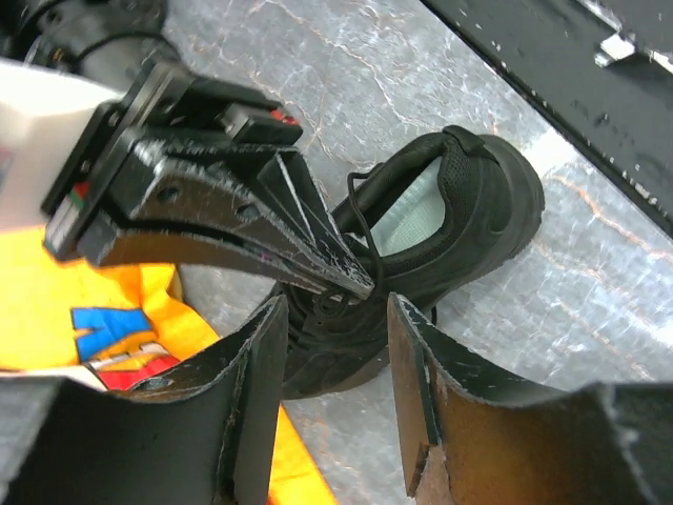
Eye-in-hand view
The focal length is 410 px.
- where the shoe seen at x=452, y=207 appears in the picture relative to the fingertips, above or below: Above
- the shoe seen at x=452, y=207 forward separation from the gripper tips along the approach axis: 0.08 metres
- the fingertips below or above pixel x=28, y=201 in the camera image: Below
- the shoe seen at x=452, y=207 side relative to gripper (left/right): Right
